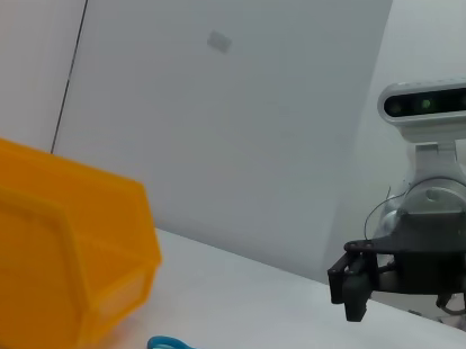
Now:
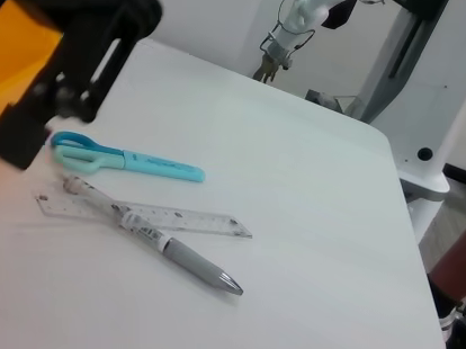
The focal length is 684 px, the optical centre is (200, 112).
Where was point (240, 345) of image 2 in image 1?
out of view
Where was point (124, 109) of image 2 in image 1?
[213, 316]
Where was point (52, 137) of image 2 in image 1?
[148, 341]
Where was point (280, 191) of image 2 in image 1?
out of view
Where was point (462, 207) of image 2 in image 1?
out of view
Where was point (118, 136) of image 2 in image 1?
[208, 341]
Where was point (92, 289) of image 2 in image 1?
out of view
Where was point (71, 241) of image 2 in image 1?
out of view
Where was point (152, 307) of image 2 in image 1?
out of view
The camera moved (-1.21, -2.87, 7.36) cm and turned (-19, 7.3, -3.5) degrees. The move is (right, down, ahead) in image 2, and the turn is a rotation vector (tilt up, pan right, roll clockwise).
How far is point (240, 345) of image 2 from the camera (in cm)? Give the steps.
In image 1: out of view, so can't triangulate
Estimated depth ≈ 38.9 cm
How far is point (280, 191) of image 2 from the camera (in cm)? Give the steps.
In image 1: out of view, so can't triangulate
Estimated depth ≈ 58.1 cm
